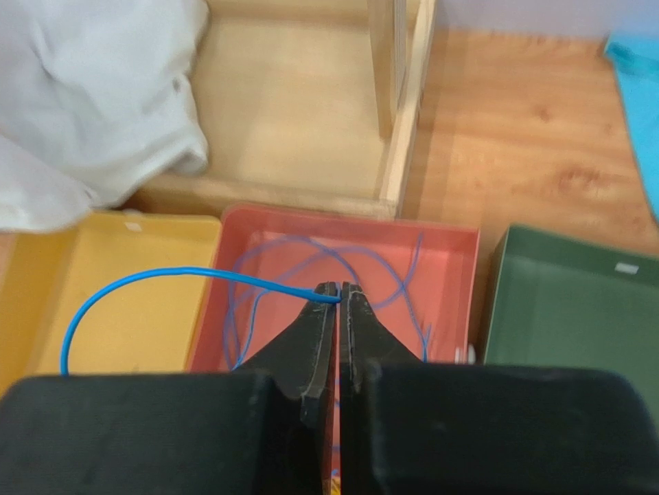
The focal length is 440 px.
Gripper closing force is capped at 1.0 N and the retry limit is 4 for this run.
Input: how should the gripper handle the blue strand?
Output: Grip lightly, move slowly, avoid snagging
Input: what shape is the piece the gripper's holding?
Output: It's a long, thin strand bent into an arc.
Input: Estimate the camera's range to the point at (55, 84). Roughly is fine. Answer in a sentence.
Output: The scene depth at the point at (55, 84) is 0.41 m.
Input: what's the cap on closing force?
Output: Closing force is capped at 1.0 N.
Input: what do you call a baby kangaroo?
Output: A joey
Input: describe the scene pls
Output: A dark gripper holds a blue strand above colored bins on a wooden surface, with a wooden box and some cloth nearby.
